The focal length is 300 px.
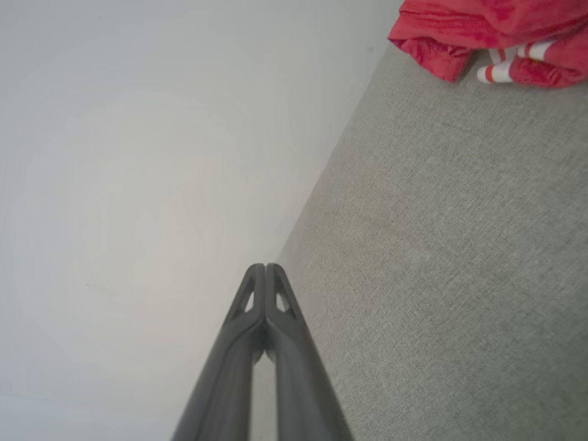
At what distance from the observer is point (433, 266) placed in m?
0.186

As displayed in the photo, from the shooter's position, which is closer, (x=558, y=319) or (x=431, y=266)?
(x=558, y=319)

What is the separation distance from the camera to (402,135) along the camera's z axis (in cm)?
25.2

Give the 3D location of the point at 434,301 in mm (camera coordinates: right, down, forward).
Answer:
(78, 45, 179)

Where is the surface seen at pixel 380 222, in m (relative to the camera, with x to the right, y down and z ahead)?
(0.066, 0.002, 0.242)

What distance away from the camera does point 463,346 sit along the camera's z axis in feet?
0.515

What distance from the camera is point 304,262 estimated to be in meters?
0.350

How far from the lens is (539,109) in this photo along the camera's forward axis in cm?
15.7

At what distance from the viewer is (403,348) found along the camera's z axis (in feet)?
0.617

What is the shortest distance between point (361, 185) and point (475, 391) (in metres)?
0.181

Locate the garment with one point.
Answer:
(509, 37)

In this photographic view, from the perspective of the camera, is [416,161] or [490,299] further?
[416,161]

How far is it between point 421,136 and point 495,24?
0.086m

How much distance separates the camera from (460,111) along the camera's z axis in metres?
0.203

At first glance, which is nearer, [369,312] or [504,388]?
[504,388]

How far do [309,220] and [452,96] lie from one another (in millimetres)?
203

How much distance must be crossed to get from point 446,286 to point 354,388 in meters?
0.096

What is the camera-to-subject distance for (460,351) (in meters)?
0.158
